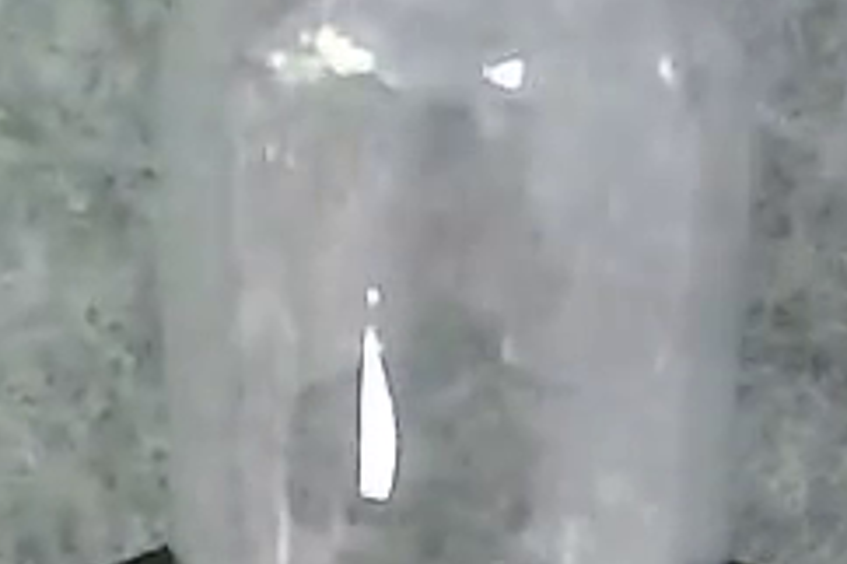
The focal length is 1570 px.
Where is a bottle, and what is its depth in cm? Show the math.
Location: (456, 131)
Edges: (170, 388), (730, 399)
Apparent span = √((730 - 170)² + (399 - 388)²) = 560 px
True span ≈ 5.2 cm
Distance from the camera = focal length × true span / apparent span = 1570 × 5.2 / 560 = 14.6 cm
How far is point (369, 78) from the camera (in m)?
0.131
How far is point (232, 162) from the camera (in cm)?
13.4
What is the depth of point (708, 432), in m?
0.149
